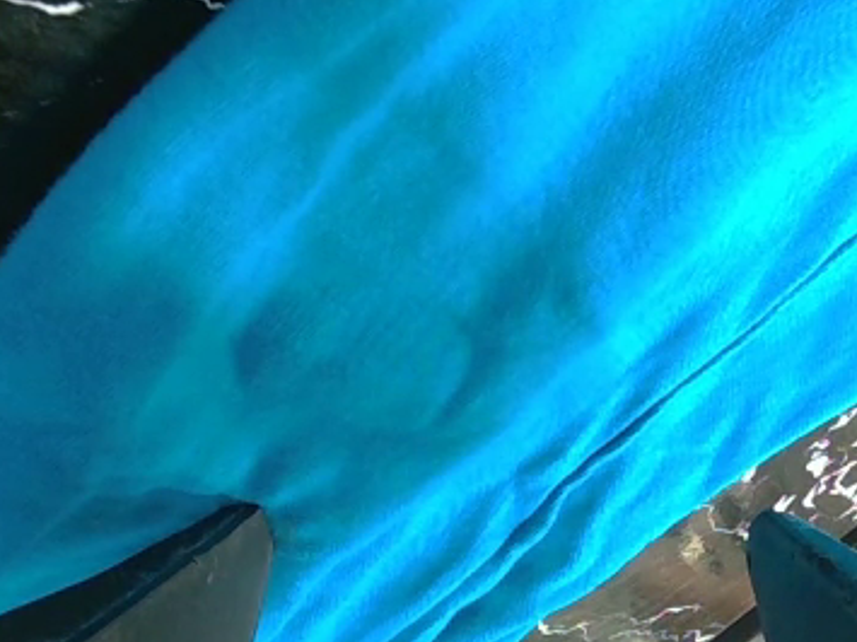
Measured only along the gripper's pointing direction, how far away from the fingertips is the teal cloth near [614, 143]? In the pointing direction, the distance still to close between the jaws and the teal cloth near [614, 143] is 0.019 metres.
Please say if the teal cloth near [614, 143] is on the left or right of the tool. In the photo, the teal cloth near [614, 143] is found to the right of the gripper.
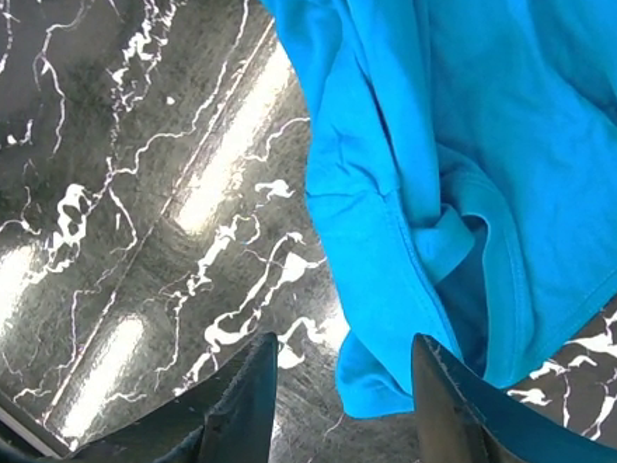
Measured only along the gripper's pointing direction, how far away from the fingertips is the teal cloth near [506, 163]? In the pointing direction, the distance still to close between the jaws and the teal cloth near [506, 163] is 0.140 metres.
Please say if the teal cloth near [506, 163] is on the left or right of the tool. In the photo, the teal cloth near [506, 163] is found to the right of the gripper.
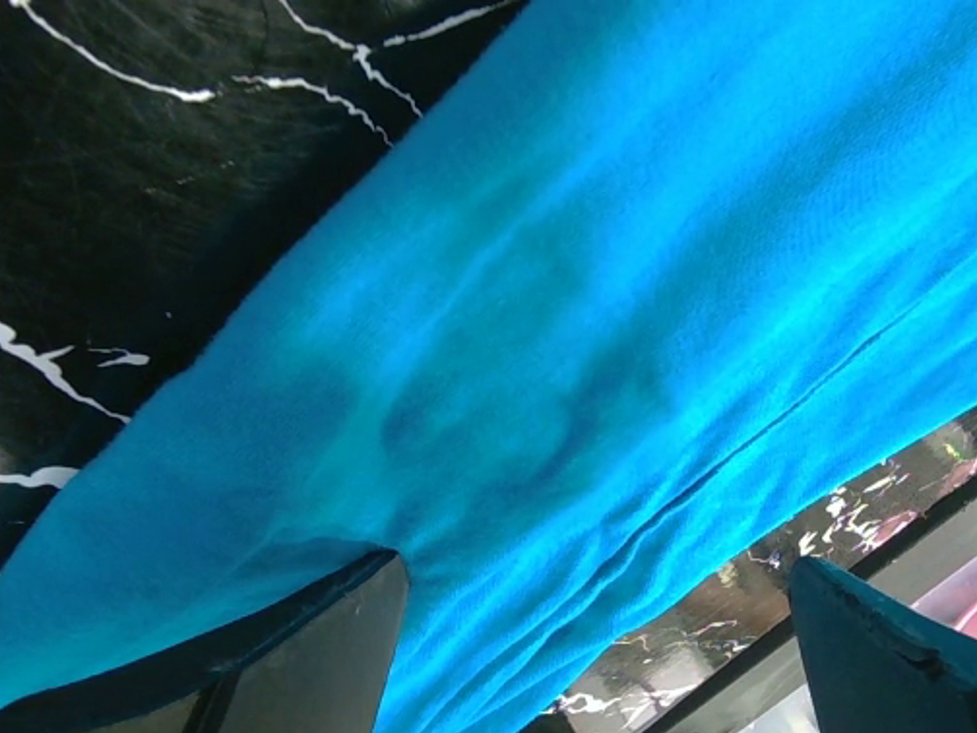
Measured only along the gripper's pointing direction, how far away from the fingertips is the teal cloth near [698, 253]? In the pointing direction, the distance still to close between the jaws and the teal cloth near [698, 253] is 0.018 metres.
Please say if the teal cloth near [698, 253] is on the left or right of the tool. In the photo, the teal cloth near [698, 253] is found to the right of the gripper.
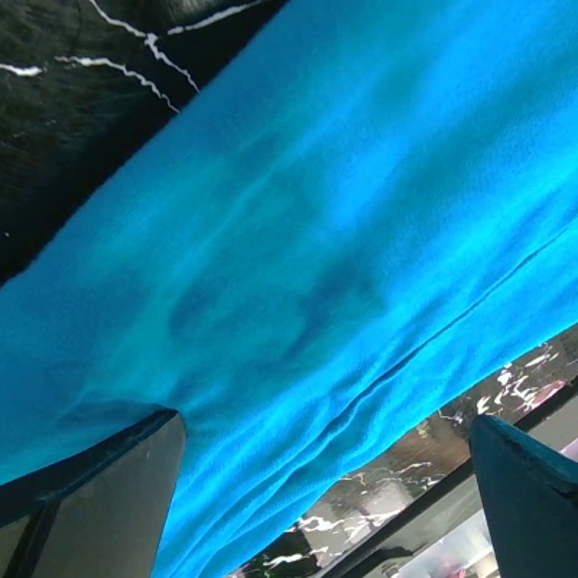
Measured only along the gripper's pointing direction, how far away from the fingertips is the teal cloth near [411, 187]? In the pointing direction, the distance still to close between the jaws and the teal cloth near [411, 187] is 0.021 metres.
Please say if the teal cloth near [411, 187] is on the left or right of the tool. In the photo, the teal cloth near [411, 187] is found to the right of the gripper.
